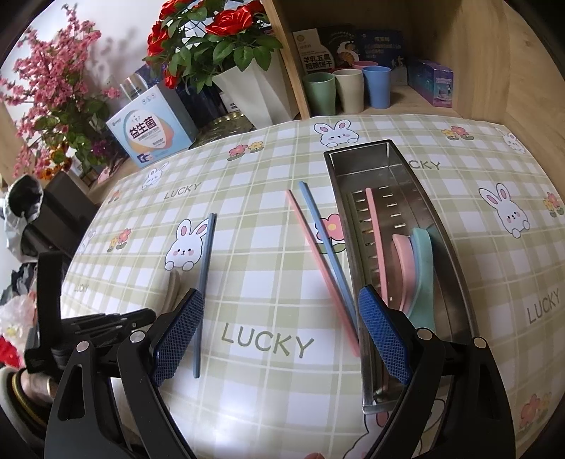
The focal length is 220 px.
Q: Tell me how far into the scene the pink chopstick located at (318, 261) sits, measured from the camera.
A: About 22.5 centimeters.
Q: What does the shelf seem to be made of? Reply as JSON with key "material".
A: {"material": "wood"}
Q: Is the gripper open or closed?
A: The gripper is open.
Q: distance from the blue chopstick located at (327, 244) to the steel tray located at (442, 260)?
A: About 12.3 centimeters.
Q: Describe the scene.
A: A table with a checked, rabbit-patterned cloth holds several chopsticks and a rectangular metal tray with more utensils inside. Behind it are flowers, boxes and a wooden shelf with three cups. Black gripper jaws with blue ribbed pads reach in from the bottom.
